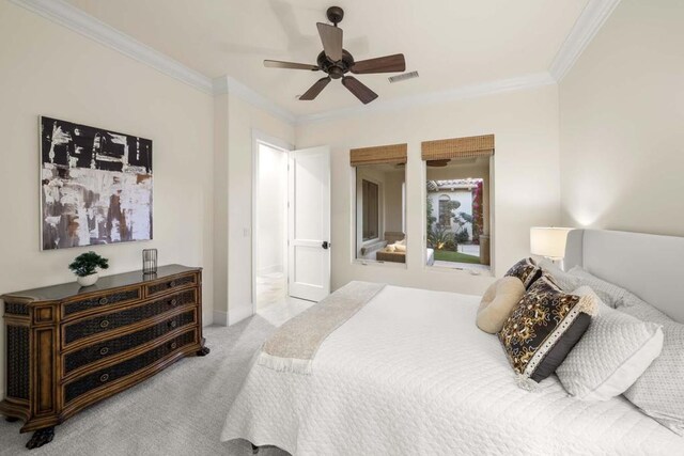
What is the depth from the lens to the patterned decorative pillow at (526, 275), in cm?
178.7
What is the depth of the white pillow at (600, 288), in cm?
153.8
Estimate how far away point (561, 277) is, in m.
1.72
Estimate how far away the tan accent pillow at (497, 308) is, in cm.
160.3
